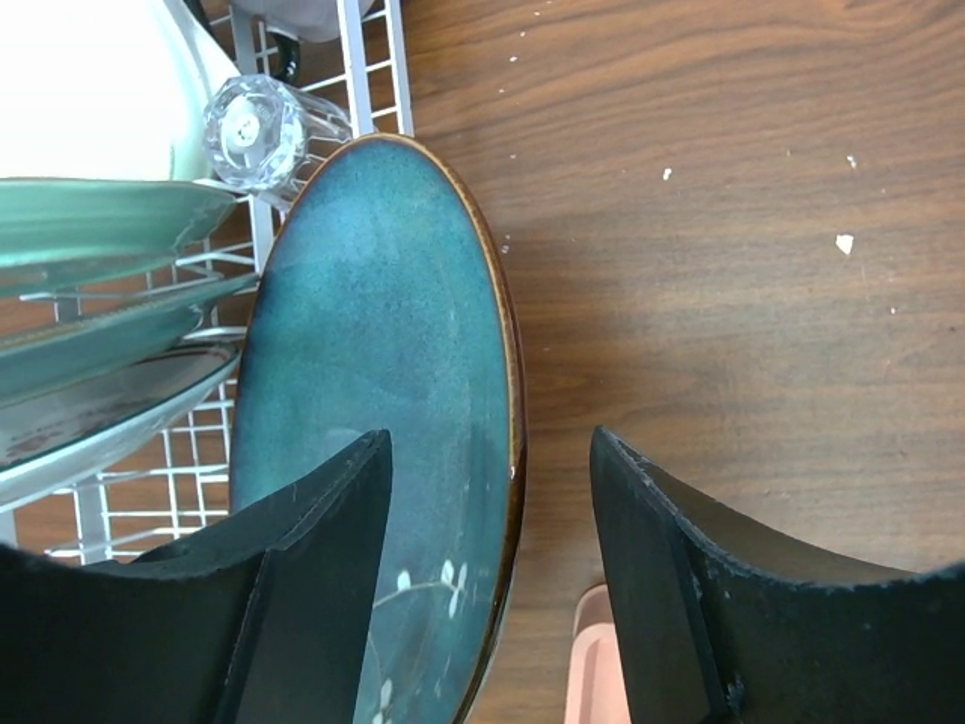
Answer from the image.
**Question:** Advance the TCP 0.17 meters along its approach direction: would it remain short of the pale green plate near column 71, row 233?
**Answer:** No

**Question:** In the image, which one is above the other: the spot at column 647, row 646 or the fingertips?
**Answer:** The fingertips

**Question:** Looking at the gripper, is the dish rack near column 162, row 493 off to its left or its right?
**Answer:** left

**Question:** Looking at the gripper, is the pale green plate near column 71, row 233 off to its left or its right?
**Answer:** left

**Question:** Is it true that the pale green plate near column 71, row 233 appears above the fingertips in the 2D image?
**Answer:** Yes

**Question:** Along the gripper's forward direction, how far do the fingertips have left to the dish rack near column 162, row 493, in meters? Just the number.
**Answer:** 0.124

